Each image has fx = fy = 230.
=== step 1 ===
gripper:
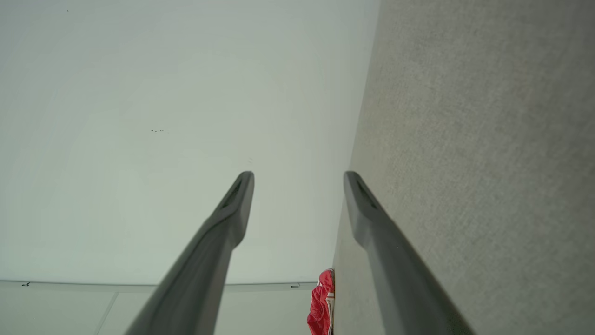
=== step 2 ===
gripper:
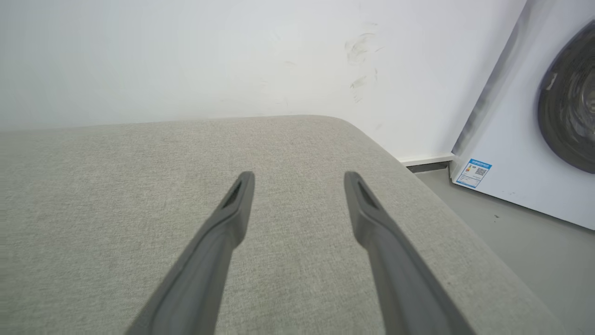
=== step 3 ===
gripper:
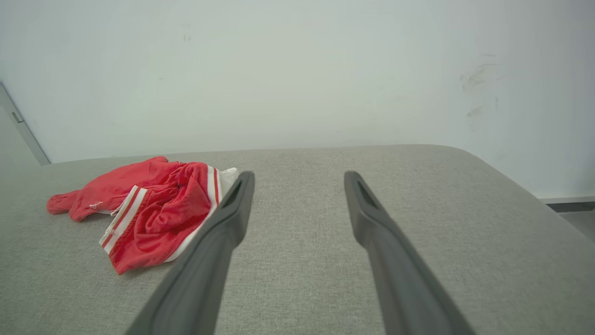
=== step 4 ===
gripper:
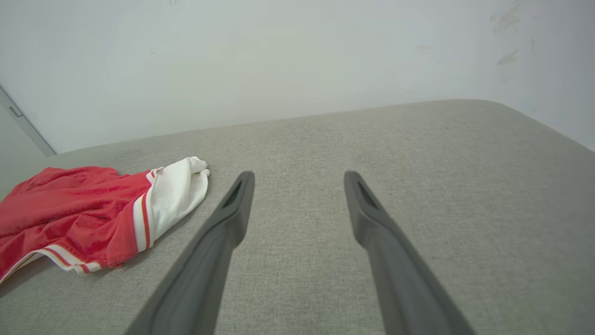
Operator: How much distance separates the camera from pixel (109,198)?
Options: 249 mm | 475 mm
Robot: 249 mm
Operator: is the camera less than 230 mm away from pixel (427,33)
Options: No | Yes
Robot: No
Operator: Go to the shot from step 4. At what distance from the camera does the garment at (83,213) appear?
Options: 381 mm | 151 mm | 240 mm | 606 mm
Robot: 240 mm
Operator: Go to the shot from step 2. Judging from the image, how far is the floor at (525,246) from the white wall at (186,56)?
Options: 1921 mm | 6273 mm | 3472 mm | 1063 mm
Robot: 1063 mm
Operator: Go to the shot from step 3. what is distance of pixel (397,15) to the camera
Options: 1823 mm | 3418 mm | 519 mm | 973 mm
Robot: 519 mm
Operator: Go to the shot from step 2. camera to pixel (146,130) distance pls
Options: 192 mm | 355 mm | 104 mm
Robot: 355 mm
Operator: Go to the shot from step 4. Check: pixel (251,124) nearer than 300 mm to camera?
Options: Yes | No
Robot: No
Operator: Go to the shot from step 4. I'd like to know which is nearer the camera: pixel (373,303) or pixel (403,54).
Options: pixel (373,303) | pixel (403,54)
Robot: pixel (373,303)
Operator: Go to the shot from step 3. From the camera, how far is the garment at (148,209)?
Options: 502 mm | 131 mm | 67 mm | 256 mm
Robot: 256 mm
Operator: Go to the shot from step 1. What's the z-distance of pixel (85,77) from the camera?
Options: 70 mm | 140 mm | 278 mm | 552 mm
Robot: 552 mm
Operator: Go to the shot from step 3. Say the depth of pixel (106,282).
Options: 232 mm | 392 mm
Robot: 232 mm
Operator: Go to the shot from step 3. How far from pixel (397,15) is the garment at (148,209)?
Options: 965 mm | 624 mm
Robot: 624 mm
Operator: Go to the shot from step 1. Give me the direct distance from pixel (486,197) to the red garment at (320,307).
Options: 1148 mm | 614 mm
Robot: 614 mm
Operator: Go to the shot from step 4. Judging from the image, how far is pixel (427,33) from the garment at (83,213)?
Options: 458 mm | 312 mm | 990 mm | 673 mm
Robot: 673 mm
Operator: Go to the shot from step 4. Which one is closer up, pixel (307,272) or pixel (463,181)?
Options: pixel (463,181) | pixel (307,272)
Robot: pixel (307,272)
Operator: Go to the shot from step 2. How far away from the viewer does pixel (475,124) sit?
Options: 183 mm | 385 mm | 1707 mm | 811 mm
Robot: 811 mm
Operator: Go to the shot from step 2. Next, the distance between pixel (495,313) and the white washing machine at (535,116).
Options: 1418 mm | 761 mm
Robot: 761 mm
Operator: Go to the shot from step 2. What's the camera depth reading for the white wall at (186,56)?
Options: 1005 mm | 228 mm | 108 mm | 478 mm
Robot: 478 mm
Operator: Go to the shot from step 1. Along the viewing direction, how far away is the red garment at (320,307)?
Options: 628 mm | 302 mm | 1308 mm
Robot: 628 mm
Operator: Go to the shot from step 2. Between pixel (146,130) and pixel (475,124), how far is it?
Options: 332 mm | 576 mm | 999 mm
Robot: 999 mm
